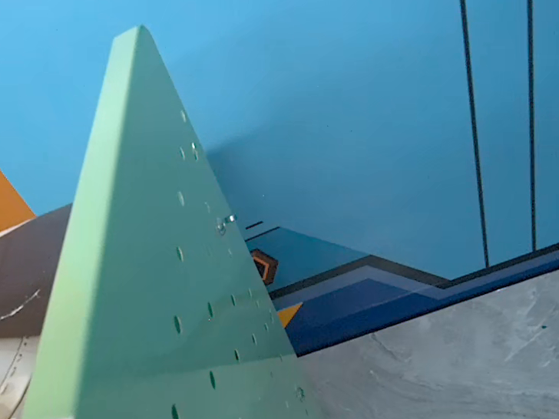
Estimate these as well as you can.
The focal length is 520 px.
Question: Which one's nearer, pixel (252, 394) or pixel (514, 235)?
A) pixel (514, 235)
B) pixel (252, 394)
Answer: B)

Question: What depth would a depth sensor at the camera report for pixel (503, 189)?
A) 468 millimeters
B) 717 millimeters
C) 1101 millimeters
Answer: A)

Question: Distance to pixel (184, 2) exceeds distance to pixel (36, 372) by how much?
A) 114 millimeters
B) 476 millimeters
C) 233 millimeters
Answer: C)

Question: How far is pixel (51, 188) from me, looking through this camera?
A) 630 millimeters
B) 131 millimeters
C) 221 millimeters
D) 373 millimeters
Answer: D)

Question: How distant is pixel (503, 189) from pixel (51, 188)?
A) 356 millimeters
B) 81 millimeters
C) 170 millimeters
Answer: A)

